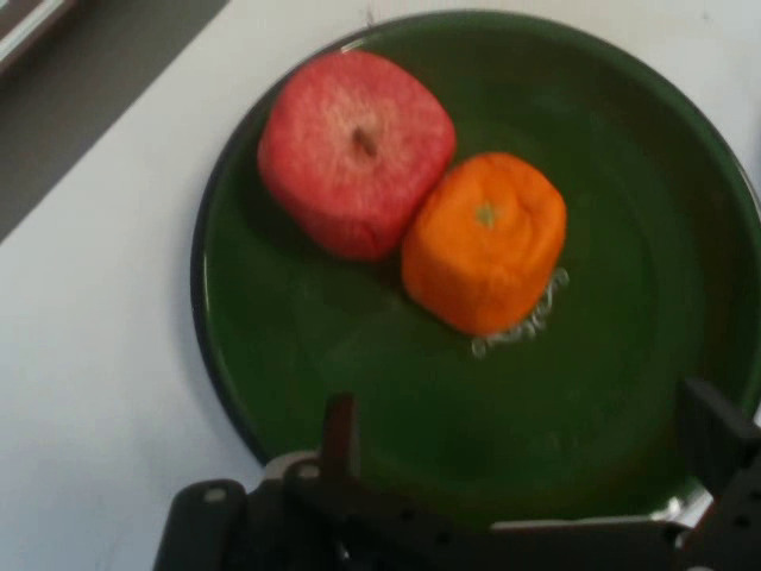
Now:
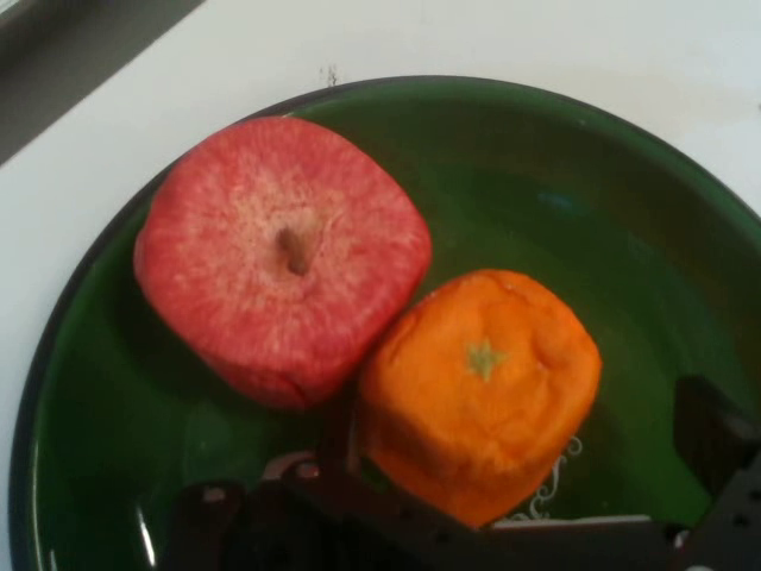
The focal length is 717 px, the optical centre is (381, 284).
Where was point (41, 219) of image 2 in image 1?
[172, 138]
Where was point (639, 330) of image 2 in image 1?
[606, 190]
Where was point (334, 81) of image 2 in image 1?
[371, 19]
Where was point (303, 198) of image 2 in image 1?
[368, 106]
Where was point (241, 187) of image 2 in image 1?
[327, 101]
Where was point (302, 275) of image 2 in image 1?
[372, 158]
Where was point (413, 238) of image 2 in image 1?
[443, 130]
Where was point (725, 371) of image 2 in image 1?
[668, 215]
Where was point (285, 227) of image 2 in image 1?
[357, 127]
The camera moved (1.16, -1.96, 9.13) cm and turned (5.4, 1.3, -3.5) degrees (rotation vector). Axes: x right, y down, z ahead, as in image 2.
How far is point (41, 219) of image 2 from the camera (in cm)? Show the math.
In image 1: (172, 138)
Lens distortion: small
Without the rotation = (172, 138) rotated by (-5.4, -1.3, 3.5) degrees = (165, 194)
Shift in x = 165 - 41 = 124 px
Pixels from centre = 165 - 381 = -216 px
Depth = (focal length * move right - pixels from centre * move ahead) / shift = (717 * 1.16 - (-216) * 9.13) / 124 = (831.72 - (-1972.08)) / 124 = 2803.8 / 124 = 22.6 cm
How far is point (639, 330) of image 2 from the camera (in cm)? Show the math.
In image 1: (606, 190)
Lens distortion: small
Without the rotation = (606, 190) rotated by (-5.4, -1.3, 3.5) degrees = (590, 272)
Shift in y = 272 - 330 = -58 px
Pixels from centre = 272 - 284 = -12 px
Depth = (focal length * move down - pixels from centre * move ahead) / shift = (717 * (-1.96) - (-12) * 9.13) / (-58) = (-1405.32 - (-109.56)) / (-58) = -1295.76 / (-58) = 22.3 cm
